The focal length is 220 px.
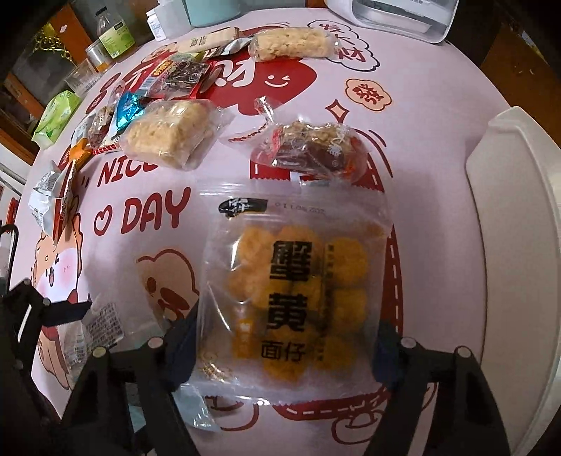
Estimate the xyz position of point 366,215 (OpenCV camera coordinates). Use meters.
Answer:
(0.041, -0.012, 0.097)

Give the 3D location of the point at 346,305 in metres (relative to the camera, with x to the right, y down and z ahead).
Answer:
(0.027, 0.027, 0.084)

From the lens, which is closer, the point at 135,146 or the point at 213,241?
the point at 213,241

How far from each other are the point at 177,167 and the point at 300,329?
14.4 centimetres

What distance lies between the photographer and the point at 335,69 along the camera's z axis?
178 millimetres

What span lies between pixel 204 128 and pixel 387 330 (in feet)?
0.60

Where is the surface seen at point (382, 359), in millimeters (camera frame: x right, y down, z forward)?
(41, 48, 70)

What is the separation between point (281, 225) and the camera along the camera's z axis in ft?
0.30

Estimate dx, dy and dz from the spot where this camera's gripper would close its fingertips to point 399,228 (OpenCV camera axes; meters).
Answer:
(0.080, -0.045, 0.003)

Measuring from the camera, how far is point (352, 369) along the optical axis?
3.02 inches

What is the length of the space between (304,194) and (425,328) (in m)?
0.12

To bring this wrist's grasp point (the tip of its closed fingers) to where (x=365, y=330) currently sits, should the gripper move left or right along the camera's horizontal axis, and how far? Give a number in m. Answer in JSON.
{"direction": "right", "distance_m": 0.035}

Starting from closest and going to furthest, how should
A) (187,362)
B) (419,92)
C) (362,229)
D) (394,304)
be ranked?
(187,362), (362,229), (394,304), (419,92)

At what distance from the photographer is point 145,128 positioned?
0.443 feet

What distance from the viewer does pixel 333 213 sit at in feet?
0.31

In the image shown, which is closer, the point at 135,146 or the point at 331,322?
the point at 331,322

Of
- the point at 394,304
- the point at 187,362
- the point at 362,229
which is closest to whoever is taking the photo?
the point at 187,362

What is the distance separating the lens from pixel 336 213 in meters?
0.10

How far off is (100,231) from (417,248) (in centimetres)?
26.4

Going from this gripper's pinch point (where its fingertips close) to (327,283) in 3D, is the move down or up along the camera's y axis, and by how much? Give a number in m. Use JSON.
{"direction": "up", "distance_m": 0.019}

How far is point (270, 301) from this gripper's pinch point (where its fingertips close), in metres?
0.05

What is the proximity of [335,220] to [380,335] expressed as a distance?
0.182 ft

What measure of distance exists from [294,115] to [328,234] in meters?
0.12

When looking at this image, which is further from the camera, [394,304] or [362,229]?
[394,304]

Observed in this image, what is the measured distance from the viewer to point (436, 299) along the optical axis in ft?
0.39

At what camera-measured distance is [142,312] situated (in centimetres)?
12.8

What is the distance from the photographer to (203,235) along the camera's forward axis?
139 millimetres
